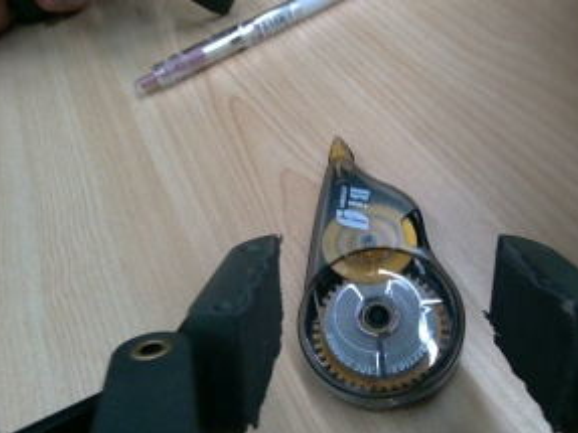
What size is the correction tape dispenser along its longest edge (cm)? Reply in plain English.

6.9 centimetres.

The correction tape dispenser: how wide (cm)? Reply in plain English.

I'd estimate 4.6 centimetres.

I want the one farther from the camera, the correction tape dispenser or the pen. Reply in plain English.

The pen is more distant.

how far between the correction tape dispenser at (379, 309) and the pen at (250, 33)
[cm] Reply in plain English.

They're about 17.3 centimetres apart.

